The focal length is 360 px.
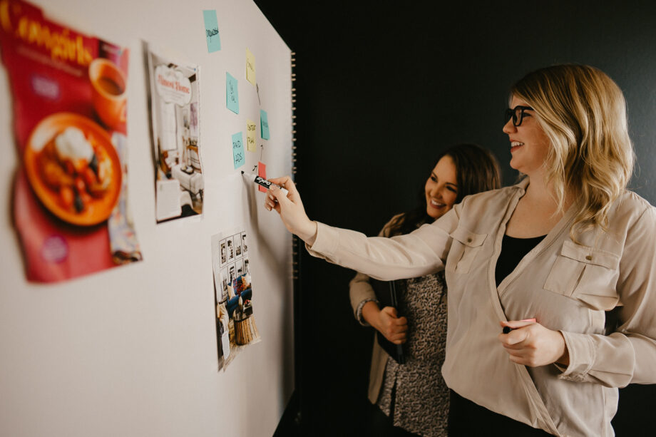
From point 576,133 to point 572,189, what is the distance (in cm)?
15

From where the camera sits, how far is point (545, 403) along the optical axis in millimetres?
940

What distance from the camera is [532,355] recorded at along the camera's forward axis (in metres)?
0.85

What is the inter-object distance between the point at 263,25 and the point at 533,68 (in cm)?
127

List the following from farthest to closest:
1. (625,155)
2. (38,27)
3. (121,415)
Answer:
(625,155) → (121,415) → (38,27)

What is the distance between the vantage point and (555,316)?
0.92 m

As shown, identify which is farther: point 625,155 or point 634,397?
point 634,397

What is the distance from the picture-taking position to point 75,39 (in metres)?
0.46

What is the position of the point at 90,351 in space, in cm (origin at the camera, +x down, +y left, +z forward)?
(19, 34, 50)

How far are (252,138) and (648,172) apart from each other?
1.79 meters

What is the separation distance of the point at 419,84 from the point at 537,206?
97 cm

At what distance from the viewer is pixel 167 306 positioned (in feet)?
2.29

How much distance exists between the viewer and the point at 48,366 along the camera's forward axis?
442 millimetres

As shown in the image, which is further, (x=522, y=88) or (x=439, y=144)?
(x=439, y=144)

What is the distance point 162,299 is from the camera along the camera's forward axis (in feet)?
2.23

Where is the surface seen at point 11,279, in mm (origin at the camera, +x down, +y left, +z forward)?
(68, 352, 395)

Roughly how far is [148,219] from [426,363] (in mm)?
1142

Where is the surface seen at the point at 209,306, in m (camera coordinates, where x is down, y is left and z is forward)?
(0.22, 0.29, 0.88)

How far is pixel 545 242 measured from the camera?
0.97 meters

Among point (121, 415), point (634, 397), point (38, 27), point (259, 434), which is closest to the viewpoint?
point (38, 27)

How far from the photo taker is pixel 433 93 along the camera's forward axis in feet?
5.80

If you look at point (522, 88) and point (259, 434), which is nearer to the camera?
point (522, 88)

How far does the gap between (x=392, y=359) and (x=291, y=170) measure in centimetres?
97
